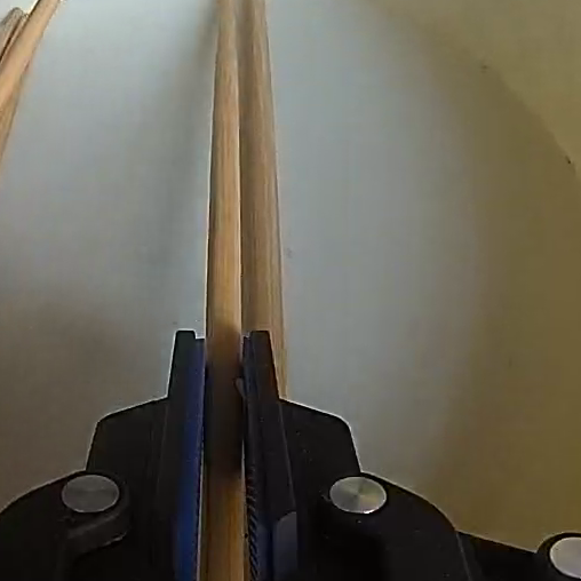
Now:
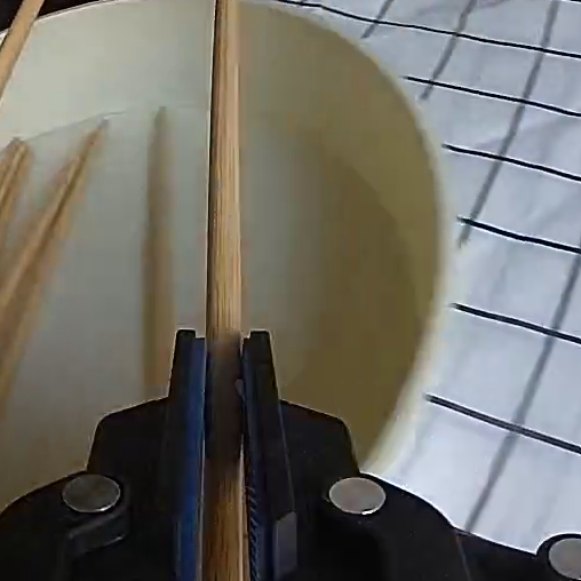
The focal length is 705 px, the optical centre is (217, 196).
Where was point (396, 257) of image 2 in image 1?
[580, 218]
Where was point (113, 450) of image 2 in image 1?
on the gripper
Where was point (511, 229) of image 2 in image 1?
out of view
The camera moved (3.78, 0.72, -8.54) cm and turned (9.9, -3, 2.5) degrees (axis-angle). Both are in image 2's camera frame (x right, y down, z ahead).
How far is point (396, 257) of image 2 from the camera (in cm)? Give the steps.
Same point in image 1: (580, 218)
Lens distortion: too large to triangulate
Depth ≈ 23.6 cm
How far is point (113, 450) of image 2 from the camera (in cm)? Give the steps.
Same point in image 1: it moves with the camera, so can't triangulate
Depth ≈ 9.0 cm
